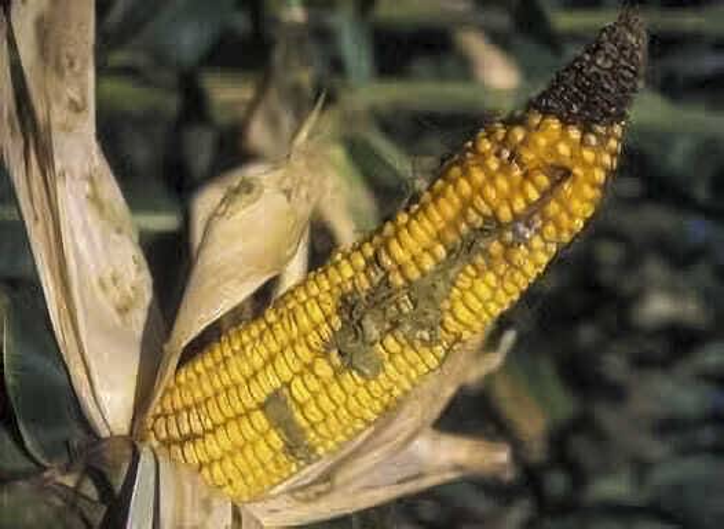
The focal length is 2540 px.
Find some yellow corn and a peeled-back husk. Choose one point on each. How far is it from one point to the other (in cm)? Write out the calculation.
Yellow corn: at (405, 288), depth ≈ 78.2 cm
Peeled-back husk: at (247, 237), depth ≈ 82.2 cm
Gap in the image plane ≈ 5.3 cm
Depth gap = 82.2 - 78.2 = 4.0 cm
Total distance = sqrt(gap in the image plane^2 + depth gap^2) = sqrt(5.3^2 + 4.0^2) = 6.6 cm
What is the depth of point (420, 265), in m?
0.78
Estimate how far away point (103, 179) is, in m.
0.83
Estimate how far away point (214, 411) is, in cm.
80.9
